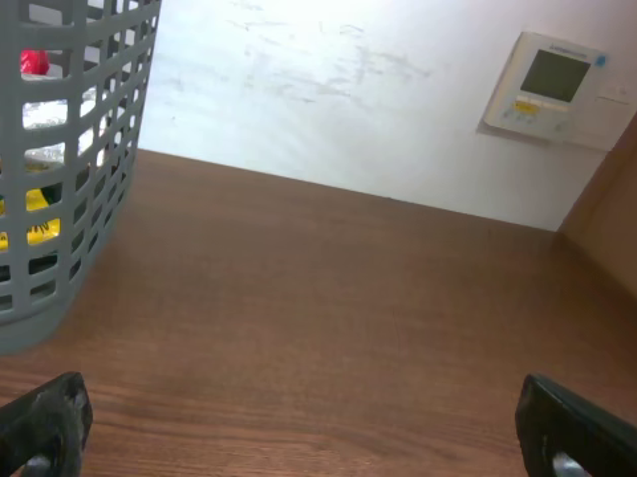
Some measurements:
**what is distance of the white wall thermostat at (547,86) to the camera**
59.1 centimeters

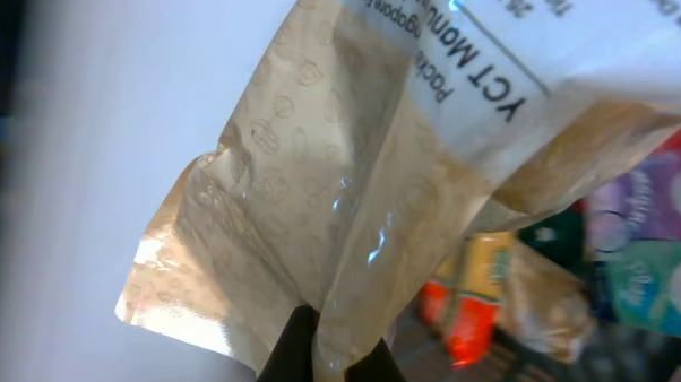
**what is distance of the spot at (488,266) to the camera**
32.8 centimeters

